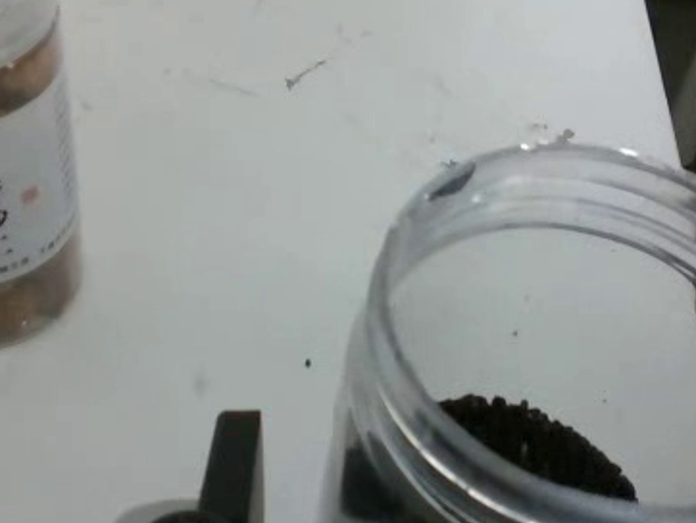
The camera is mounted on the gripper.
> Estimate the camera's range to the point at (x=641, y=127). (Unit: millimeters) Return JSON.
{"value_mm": 446}
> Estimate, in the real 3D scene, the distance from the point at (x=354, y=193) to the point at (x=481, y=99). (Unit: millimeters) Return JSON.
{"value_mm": 75}
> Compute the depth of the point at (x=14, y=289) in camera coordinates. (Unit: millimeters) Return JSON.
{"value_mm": 330}
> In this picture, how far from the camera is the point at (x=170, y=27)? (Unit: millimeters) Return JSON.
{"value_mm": 455}
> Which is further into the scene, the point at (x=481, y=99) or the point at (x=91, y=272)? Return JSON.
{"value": "point at (x=481, y=99)"}
